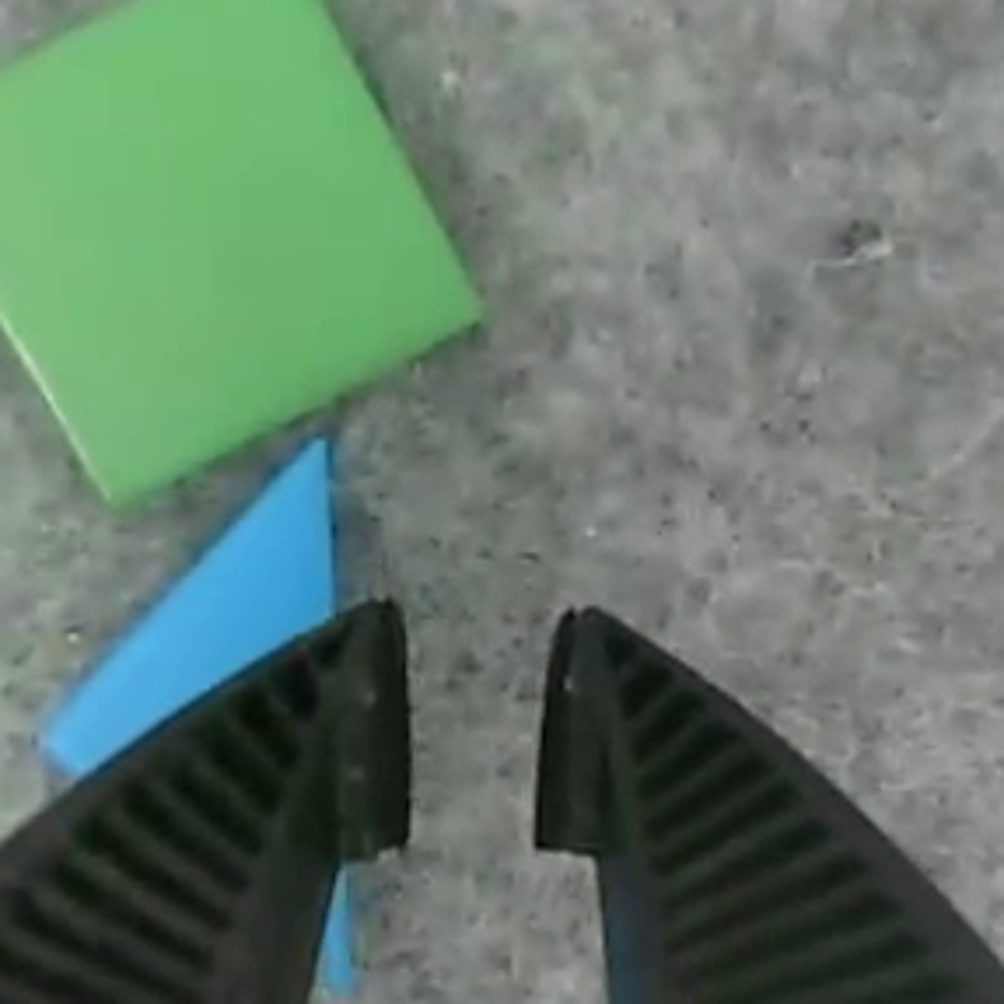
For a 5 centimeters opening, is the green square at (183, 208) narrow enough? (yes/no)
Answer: yes
